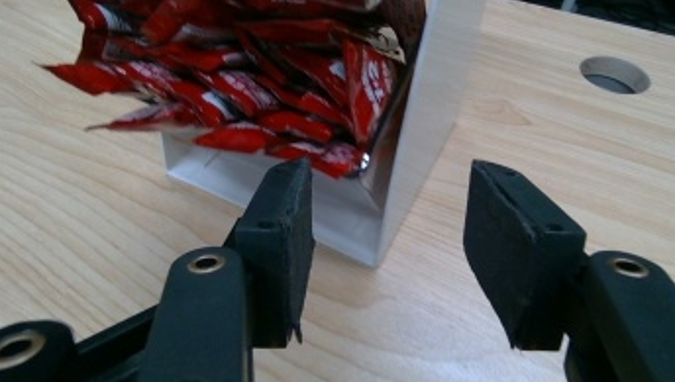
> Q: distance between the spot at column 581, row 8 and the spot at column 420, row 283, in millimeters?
1859 millimeters.
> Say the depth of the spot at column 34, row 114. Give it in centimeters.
29 centimeters.
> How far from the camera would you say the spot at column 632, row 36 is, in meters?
0.35 meters.
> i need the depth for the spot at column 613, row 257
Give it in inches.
3 inches.
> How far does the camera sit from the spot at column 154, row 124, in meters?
0.14 meters.
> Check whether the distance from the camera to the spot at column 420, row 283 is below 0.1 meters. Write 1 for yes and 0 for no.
0
